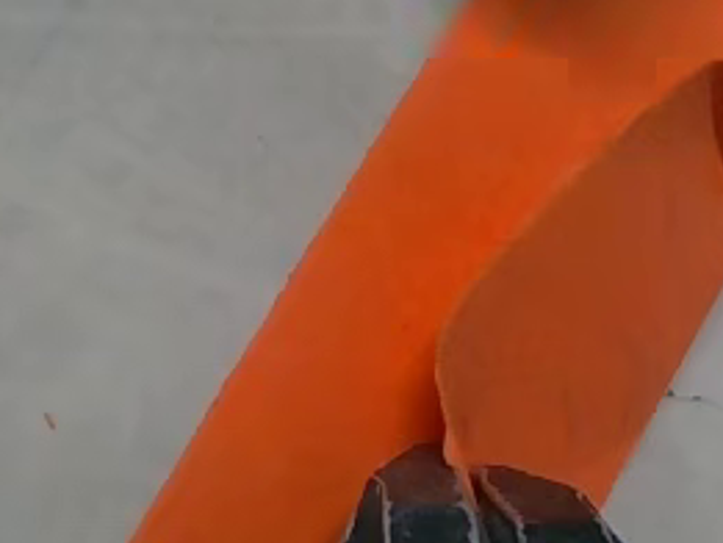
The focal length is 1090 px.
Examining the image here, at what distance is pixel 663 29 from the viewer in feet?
0.46

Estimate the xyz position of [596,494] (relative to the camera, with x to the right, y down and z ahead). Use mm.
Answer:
(24, 23, 111)

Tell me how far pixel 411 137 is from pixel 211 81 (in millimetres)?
23

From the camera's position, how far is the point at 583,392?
0.371ft

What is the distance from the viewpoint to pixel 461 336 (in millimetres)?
105

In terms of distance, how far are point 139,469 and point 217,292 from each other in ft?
0.06

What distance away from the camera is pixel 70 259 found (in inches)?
3.81

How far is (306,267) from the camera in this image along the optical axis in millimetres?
109

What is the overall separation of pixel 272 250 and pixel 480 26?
4.2 cm

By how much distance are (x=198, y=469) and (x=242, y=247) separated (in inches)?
0.88

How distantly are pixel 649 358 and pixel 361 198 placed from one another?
3.9 cm

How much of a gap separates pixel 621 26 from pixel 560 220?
3.1 cm

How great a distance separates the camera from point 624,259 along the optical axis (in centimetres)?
12.5

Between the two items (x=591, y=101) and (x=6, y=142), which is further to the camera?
(x=591, y=101)

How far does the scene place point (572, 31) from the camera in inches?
5.38

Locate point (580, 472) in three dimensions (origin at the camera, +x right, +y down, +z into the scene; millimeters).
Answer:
(23, 21, 110)

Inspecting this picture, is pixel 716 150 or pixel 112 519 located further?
pixel 716 150

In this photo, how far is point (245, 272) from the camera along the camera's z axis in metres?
0.11

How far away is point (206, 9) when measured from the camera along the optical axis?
112mm

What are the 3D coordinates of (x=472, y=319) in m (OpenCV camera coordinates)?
(0.011, 0.005, 0.106)
